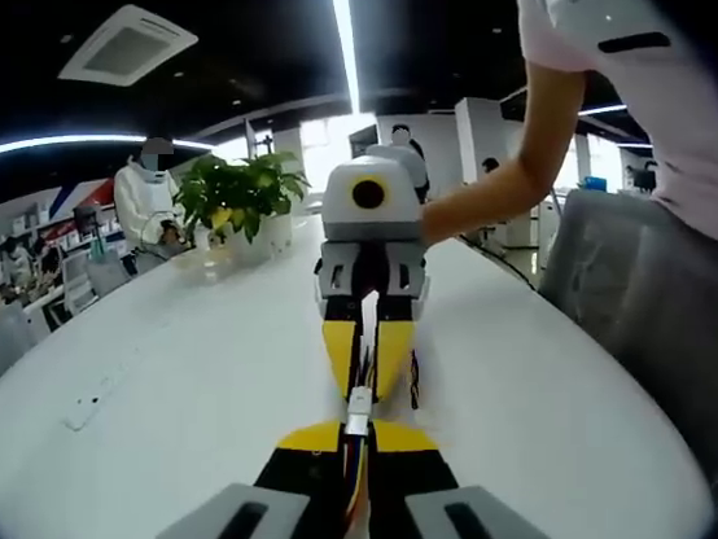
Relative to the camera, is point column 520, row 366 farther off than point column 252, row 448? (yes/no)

yes

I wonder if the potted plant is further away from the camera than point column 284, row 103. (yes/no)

no

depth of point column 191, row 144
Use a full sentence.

The image puts point column 191, row 144 at a depth of 4.464 m.

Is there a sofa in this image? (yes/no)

no

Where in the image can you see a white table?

column 182, row 401

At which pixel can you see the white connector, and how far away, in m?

column 360, row 420, 0.113 m

